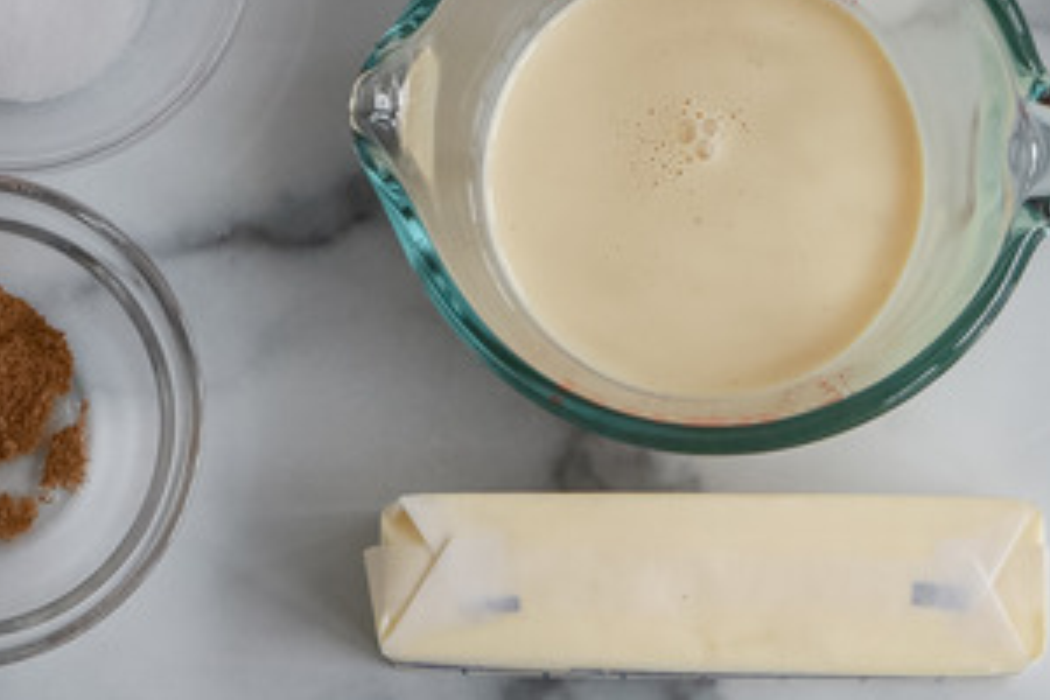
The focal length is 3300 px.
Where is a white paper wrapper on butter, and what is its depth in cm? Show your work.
Position in the image: (712, 586)
Opposite edges: (369, 572), (1041, 586)
Apparent size = √((1041 - 369)² + (586 - 572)²) = 672 px
True size ≈ 12.2 cm
Depth = focal length · true size / apparent size = 3300 · 12.2 / 672 = 59.9 cm
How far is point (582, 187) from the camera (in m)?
0.587
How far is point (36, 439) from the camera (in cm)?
62.2
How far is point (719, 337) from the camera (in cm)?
58.2
